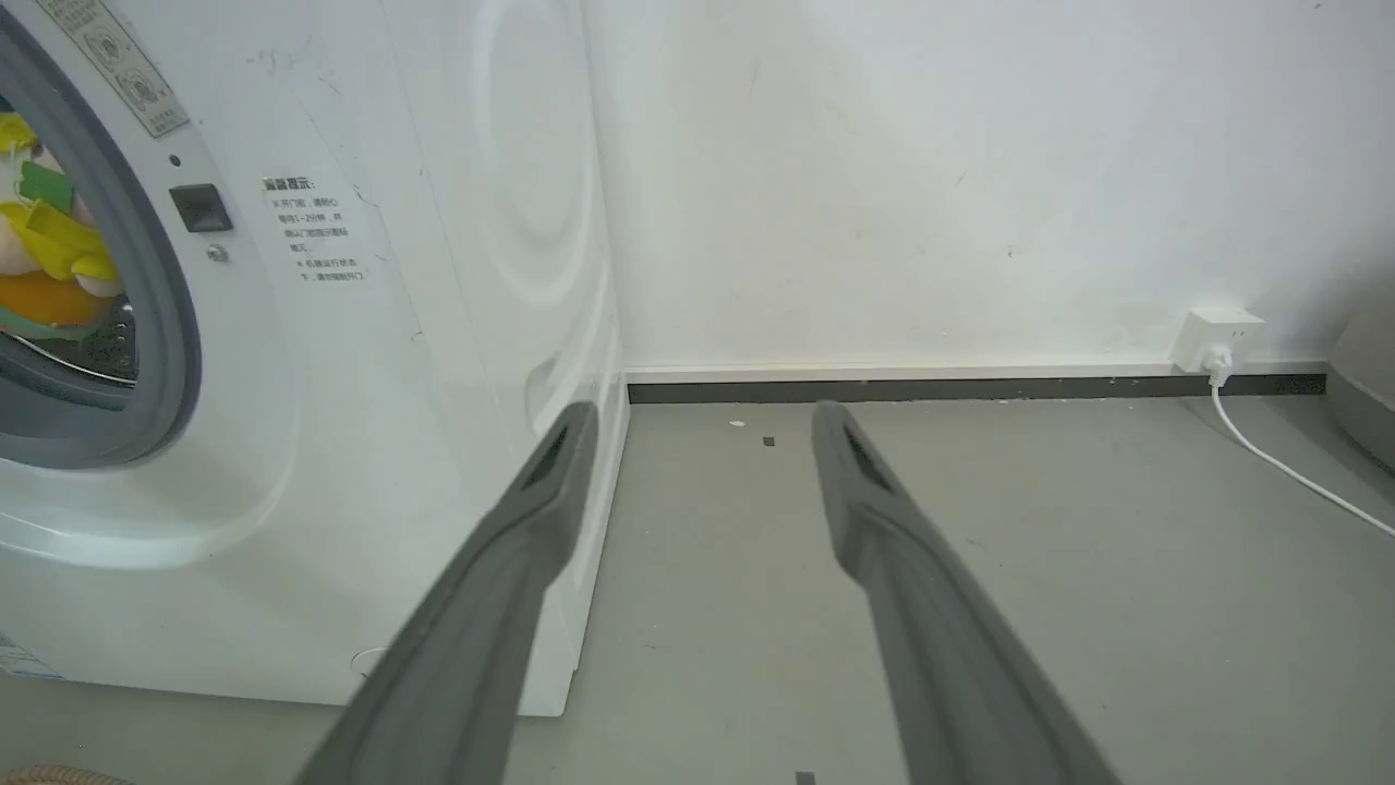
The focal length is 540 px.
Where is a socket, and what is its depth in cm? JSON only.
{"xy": [1217, 325], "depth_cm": 75.4}
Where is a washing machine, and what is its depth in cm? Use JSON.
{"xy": [322, 156], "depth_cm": 21.2}
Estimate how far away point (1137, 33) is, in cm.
59.8
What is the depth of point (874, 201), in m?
0.713
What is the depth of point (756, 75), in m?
0.642
